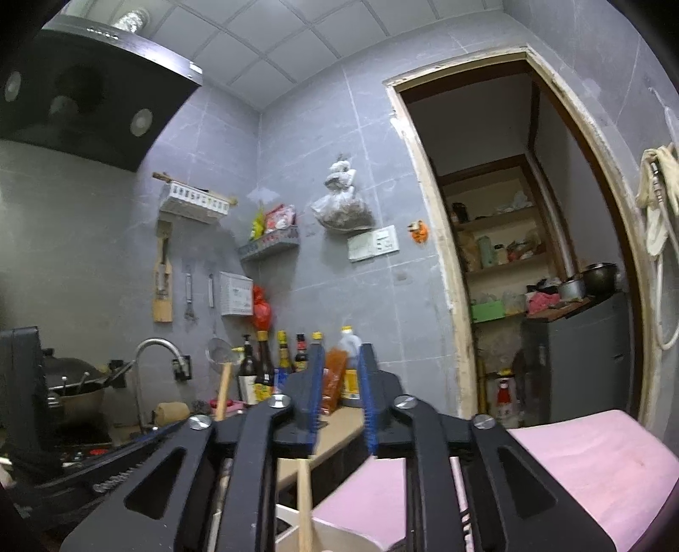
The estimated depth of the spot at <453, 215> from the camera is 1.904 m.
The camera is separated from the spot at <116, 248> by 0.591 m.
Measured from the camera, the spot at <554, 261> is 1.426 m away.
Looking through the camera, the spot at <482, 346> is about 1.714 m away.
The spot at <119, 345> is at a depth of 0.549 m.
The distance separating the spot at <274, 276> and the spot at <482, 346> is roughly 1.583 m.
